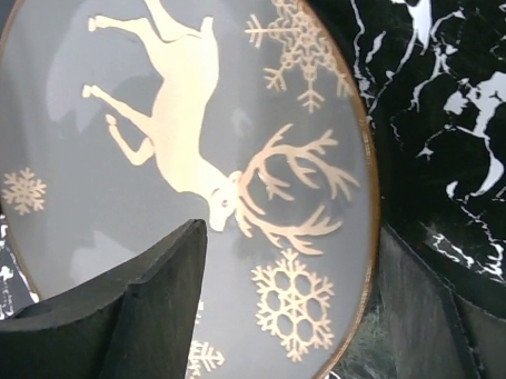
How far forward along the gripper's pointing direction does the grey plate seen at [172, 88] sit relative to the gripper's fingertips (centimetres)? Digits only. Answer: 6.8
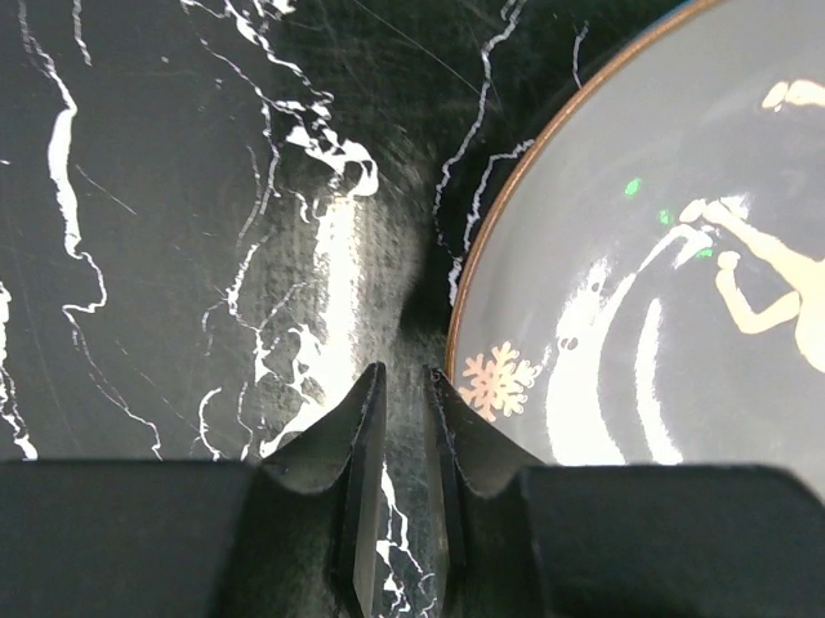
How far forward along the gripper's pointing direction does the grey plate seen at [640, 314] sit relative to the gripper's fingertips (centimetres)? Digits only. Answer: 1.6
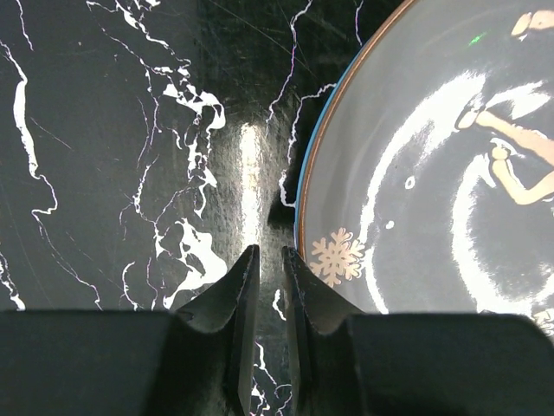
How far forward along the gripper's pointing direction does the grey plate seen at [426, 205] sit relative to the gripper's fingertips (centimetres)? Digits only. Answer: 1.5
